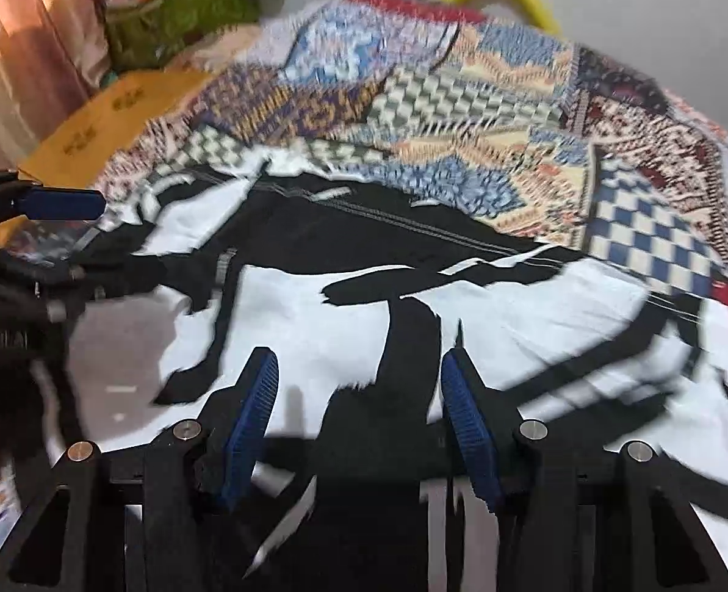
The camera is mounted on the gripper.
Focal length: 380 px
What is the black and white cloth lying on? A patchwork-patterned bedspread
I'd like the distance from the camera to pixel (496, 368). Around 139 mm
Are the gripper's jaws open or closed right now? The gripper is open, with a clear gap between its two blue-padded fingers.
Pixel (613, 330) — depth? Around 135 mm
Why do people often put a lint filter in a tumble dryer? It catches loose fluff from the clothes so that air can keep flowing and the risk of fire is lower.
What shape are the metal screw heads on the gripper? Round
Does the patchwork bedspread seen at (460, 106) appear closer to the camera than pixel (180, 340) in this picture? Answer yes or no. No
